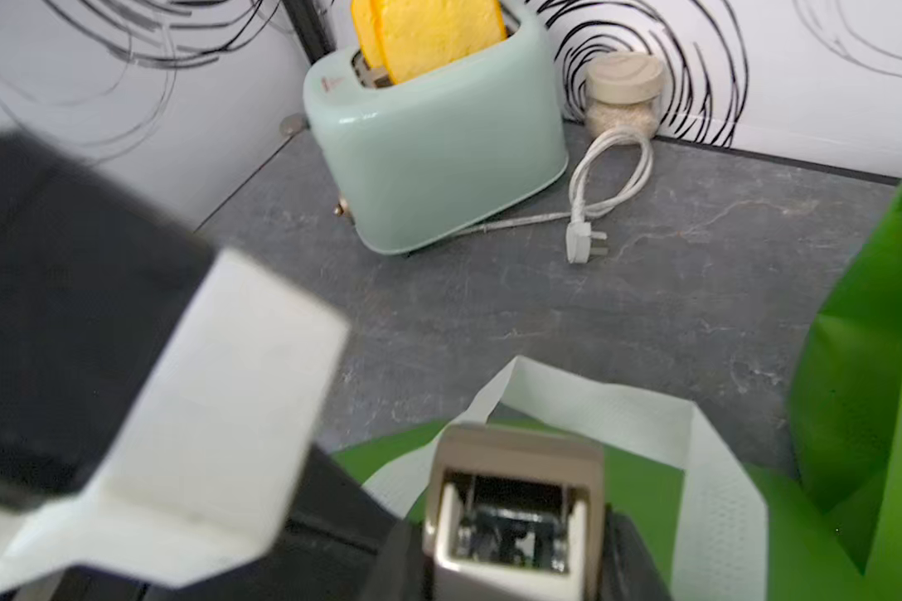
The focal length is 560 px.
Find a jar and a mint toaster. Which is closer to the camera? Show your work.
Jar: at (626, 76), depth ≈ 56.9 cm
Mint toaster: at (443, 145), depth ≈ 48.7 cm
Compare the depths: 48.7 < 56.9
Closer: mint toaster
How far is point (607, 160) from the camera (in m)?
0.60
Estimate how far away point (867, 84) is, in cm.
51.0
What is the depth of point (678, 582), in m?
0.16
